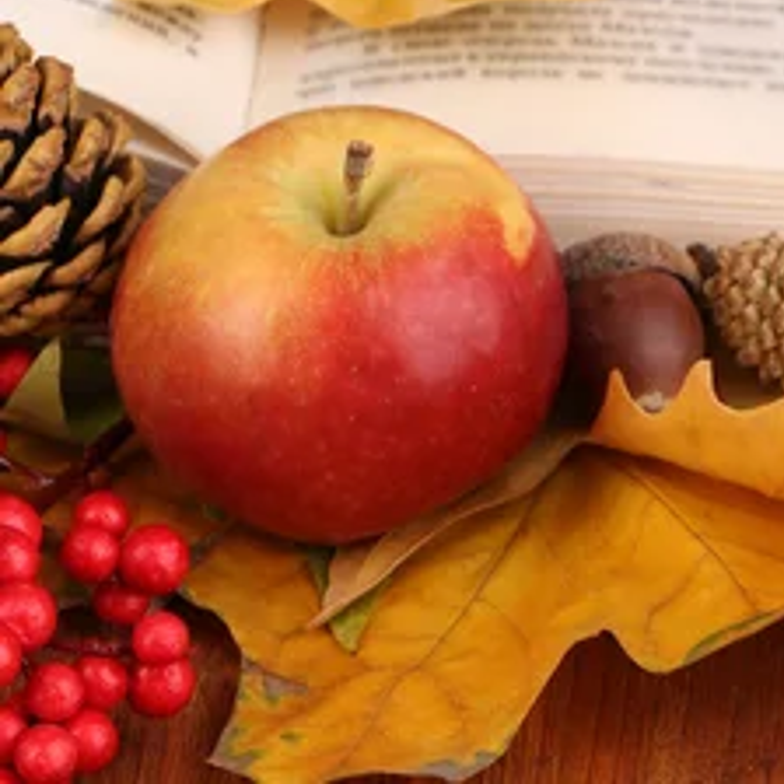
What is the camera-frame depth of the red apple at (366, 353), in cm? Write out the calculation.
Edge pixels: (108, 325), (569, 328)
Actual size across the view ≈ 5.9 cm
Apparent size = √((569 - 108)² + (328 - 325)²) = 461 px
Focal length ≈ 5050 px
Depth = focal length × actual size / apparent size = 5050 × 5.9 / 461 = 64.6 cm
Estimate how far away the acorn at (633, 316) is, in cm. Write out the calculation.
Edge pixels: (642, 234), (644, 406)
Actual size across the view ≈ 2.3 cm
Apparent size = √((644 - 642)² + (406 - 234)²) = 172 px
Depth = focal length × actual size / apparent size = 5050 × 2.3 / 172 = 67.5 cm
